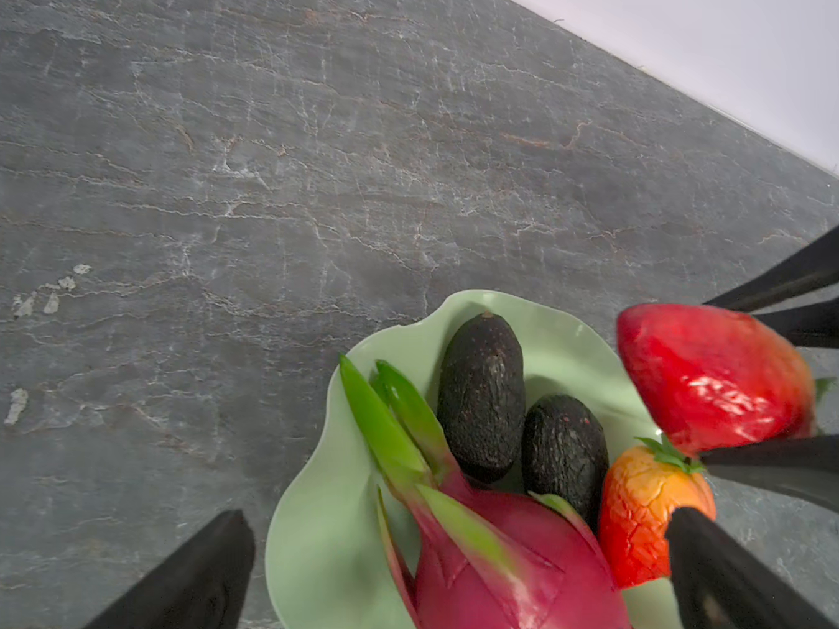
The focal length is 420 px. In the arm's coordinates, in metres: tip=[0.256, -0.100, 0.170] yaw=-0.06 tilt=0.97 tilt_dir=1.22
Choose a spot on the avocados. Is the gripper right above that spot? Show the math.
Avocados: pixel (482, 394)
Going straight down, the gripper lands at: (350, 527)
Offset right in the image ≈ 0.058 m
Offset up in the image ≈ 0.056 m
Image right, in the arm's axes = (cos(yaw), sin(yaw)) = (cos(-0.06), sin(-0.06)) = (0.998, -0.060)
Image up, in the arm's axes = (-sin(yaw), cos(yaw)) = (0.060, 0.998)
Move = offset right * image right + offset up * image up = 0.058 * (0.998, -0.060) + 0.056 * (0.060, 0.998) = (0.061, 0.052) m
Goal = tip + move = (0.256, -0.100) + (0.061, 0.052) = (0.317, -0.048) m
Distance to move = sqrt(0.061^2 + 0.052^2) = 0.080 m
Lined up (within 0.02 m)? 0.080 >= 0.02, so no
